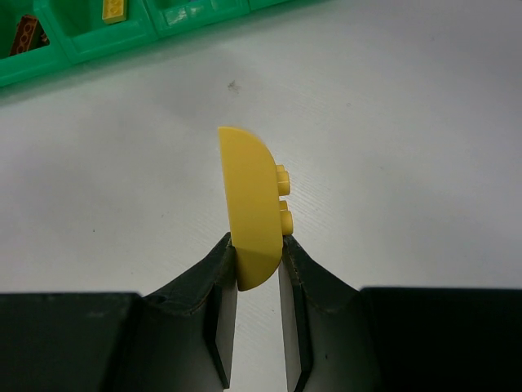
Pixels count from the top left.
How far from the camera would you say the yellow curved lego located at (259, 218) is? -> The yellow curved lego located at (259, 218) lies at roughly 4.7 inches from the camera.
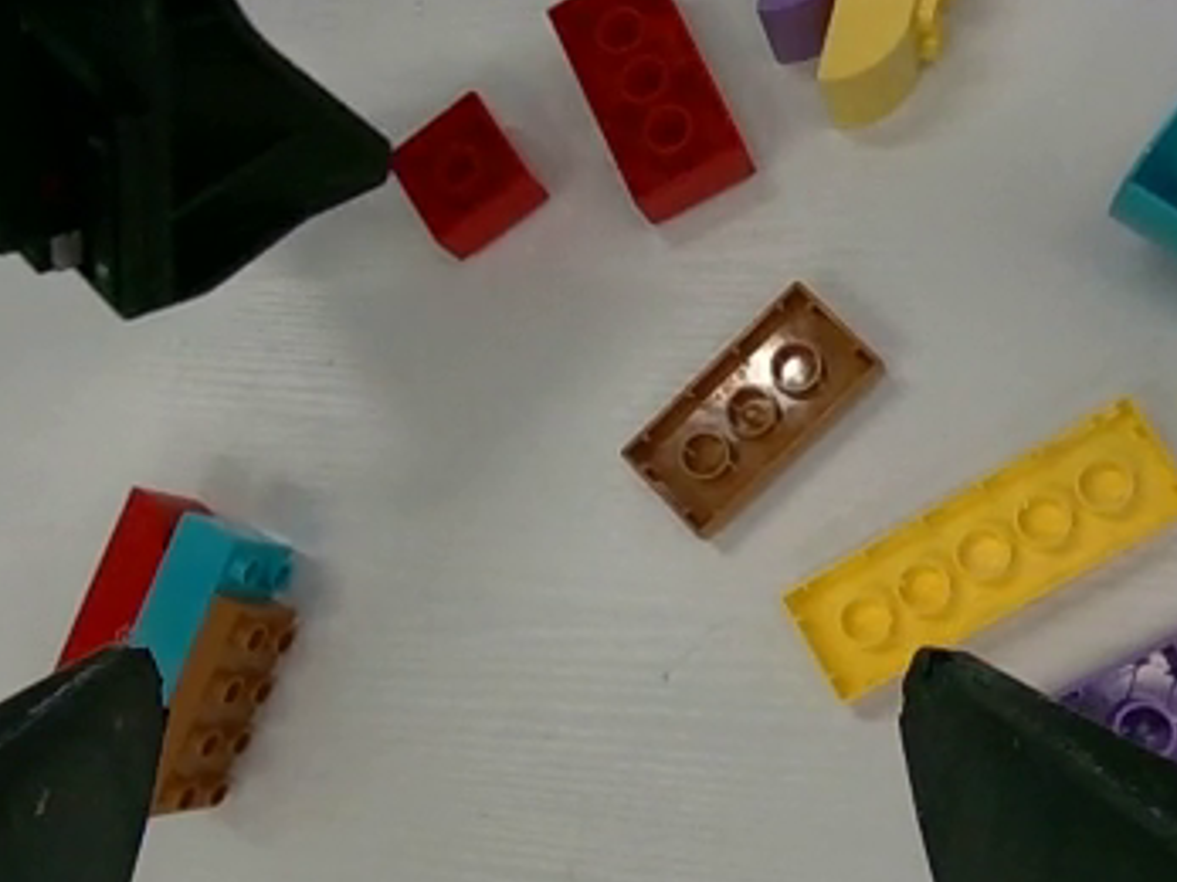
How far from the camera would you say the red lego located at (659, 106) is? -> The red lego located at (659, 106) lies at roughly 13.7 inches from the camera.
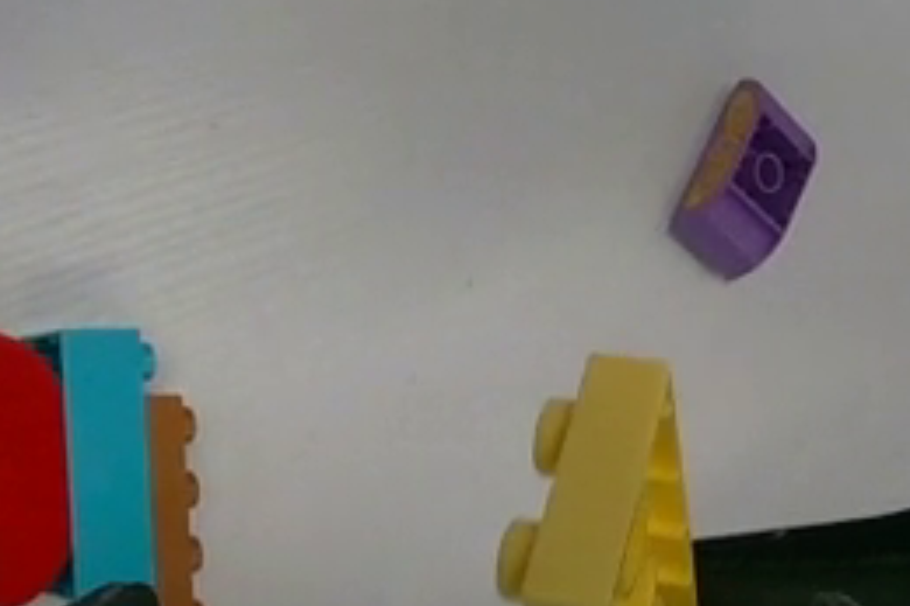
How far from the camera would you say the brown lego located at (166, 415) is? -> The brown lego located at (166, 415) lies at roughly 12.8 inches from the camera.
